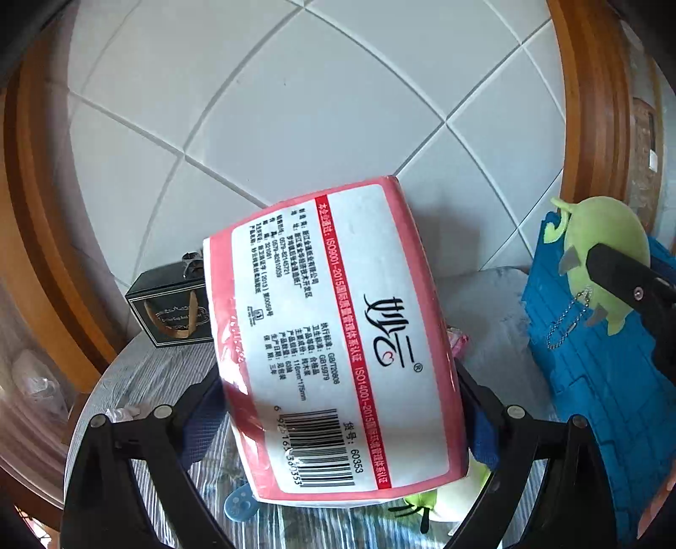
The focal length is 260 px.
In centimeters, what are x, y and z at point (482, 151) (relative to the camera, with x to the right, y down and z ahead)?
(36.3, -33.4, 50.8)

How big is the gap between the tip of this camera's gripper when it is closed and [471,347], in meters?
0.460

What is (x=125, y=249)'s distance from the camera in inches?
19.96

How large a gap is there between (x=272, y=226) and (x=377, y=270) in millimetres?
44

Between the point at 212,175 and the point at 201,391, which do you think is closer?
the point at 201,391

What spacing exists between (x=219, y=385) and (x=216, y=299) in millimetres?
34

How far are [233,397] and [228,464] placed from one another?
0.372 m

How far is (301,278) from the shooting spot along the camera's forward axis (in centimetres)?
9.0

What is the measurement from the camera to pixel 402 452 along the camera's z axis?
0.236 feet

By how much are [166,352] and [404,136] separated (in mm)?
763

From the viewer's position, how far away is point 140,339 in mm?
583

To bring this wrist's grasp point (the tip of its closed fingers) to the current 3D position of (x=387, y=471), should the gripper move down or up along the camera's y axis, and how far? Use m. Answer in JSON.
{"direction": "down", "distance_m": 0.029}

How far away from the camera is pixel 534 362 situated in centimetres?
41.1

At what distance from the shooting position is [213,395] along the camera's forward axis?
0.082 meters

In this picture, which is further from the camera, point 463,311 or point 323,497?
point 463,311

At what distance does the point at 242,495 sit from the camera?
0.269m

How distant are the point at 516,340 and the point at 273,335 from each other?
581mm

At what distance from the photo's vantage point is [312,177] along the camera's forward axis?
50.8cm

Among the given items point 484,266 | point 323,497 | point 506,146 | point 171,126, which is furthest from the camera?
point 484,266

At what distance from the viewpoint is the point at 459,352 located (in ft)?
1.428

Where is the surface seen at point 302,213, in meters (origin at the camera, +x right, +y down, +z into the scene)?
(-0.013, -0.027, 0.096)

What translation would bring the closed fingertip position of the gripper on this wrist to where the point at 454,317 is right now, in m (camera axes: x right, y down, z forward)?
(0.277, 0.042, 0.431)

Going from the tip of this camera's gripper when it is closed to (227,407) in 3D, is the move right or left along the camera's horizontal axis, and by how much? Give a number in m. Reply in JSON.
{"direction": "left", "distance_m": 0.043}

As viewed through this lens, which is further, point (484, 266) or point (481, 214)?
point (484, 266)

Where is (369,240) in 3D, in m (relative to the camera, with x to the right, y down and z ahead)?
(0.011, -0.016, 0.089)

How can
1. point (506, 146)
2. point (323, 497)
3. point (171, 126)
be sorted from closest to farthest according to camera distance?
point (323, 497) → point (171, 126) → point (506, 146)

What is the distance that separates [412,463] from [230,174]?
0.558 m
